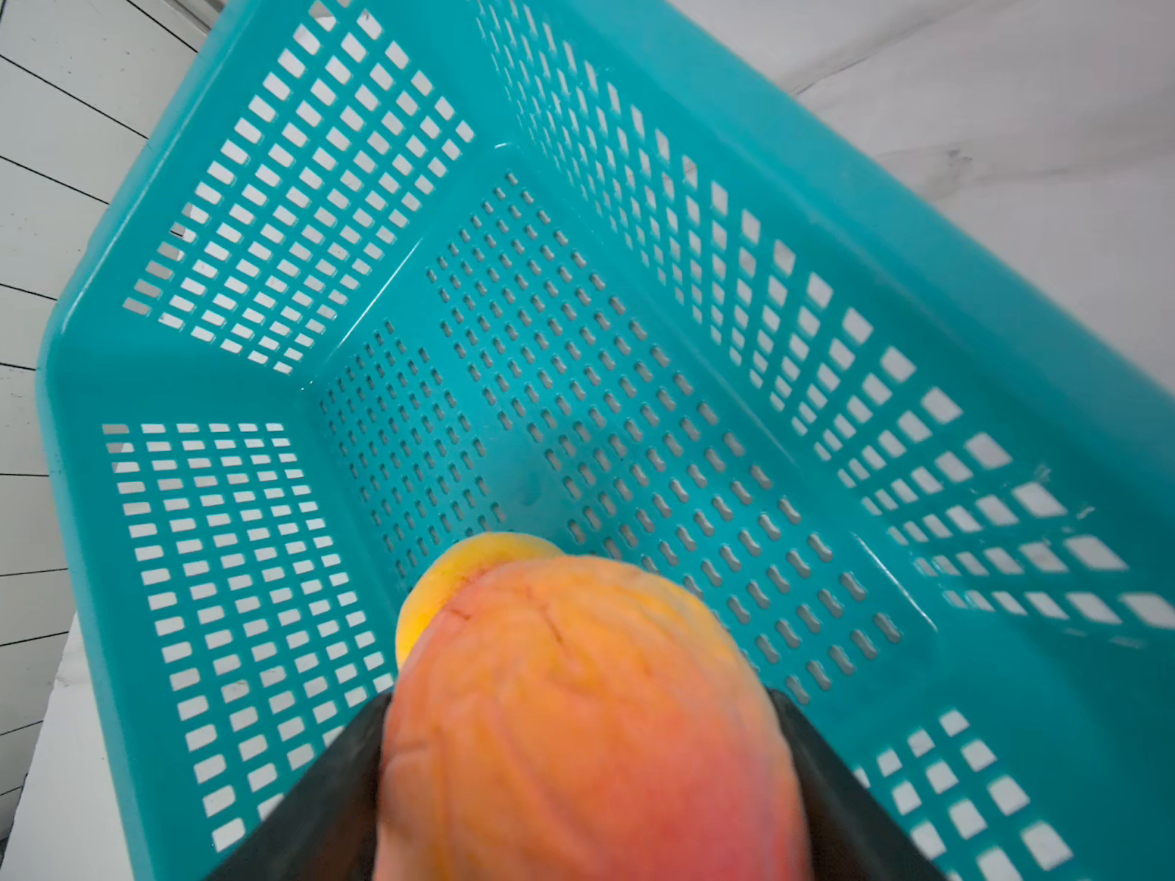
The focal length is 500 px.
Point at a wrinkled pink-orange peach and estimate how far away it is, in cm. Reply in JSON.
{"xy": [574, 683], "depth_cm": 6.6}
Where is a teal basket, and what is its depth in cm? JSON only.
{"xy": [490, 271], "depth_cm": 24.9}
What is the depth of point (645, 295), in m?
0.211
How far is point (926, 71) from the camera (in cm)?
17.4
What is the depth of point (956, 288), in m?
0.081
